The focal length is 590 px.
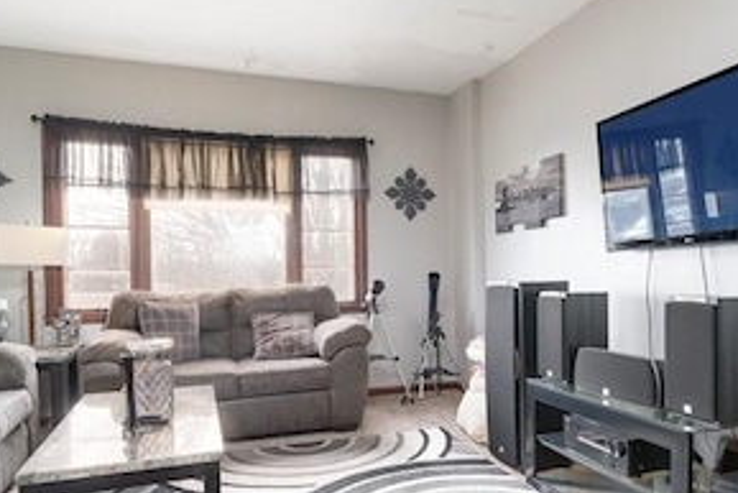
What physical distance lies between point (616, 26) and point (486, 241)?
6.55ft

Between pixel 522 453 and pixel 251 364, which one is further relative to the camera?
pixel 251 364

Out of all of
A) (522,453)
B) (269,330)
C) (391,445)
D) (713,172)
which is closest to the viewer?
(713,172)

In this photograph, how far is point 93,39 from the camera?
14.4 ft

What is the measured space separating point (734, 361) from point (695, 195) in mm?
832

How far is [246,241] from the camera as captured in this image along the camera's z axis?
5045 millimetres

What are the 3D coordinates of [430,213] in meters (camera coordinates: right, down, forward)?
(0.61, -0.27, 5.35)

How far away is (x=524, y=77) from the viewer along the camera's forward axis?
14.0ft

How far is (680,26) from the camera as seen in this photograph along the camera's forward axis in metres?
2.77

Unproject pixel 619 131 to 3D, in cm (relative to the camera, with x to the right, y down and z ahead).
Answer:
(134, -59, 302)

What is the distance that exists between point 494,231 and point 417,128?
1.29 m

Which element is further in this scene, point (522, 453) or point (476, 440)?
point (476, 440)

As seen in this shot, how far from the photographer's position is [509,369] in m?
3.14

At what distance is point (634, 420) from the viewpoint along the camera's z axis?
2160mm

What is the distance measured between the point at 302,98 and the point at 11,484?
338 centimetres

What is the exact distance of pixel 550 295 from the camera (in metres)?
2.88

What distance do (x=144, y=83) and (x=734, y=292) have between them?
14.2ft

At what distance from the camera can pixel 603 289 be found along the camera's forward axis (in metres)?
3.33

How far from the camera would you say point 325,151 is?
514 centimetres

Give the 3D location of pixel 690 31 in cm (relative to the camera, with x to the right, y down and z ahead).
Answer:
(154, -100, 270)

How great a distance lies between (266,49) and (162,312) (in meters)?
2.02

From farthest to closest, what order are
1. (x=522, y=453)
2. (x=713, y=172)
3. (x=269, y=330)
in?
(x=269, y=330), (x=522, y=453), (x=713, y=172)

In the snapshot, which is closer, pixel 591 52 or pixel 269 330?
pixel 591 52
